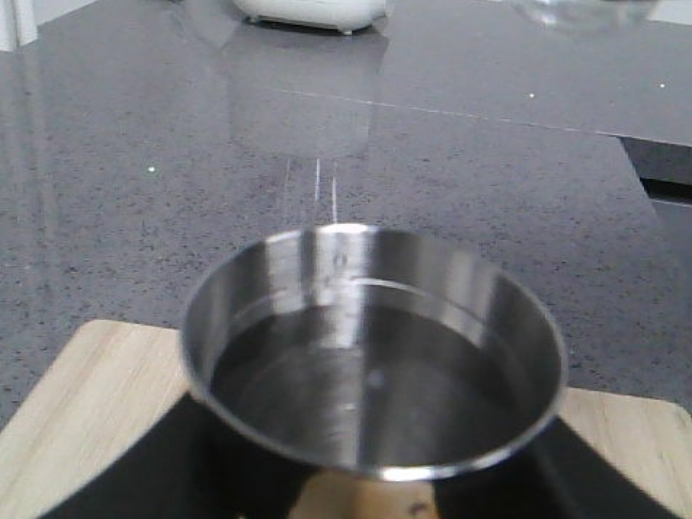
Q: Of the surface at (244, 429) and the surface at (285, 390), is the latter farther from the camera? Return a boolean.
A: True
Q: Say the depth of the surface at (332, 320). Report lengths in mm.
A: 111 mm.
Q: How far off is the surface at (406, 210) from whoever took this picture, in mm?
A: 504 mm.
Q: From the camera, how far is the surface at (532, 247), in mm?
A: 474 mm.
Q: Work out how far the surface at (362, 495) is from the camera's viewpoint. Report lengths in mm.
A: 75 mm.
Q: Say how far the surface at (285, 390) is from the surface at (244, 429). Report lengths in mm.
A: 33 mm.
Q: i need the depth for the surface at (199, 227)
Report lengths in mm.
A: 455 mm.
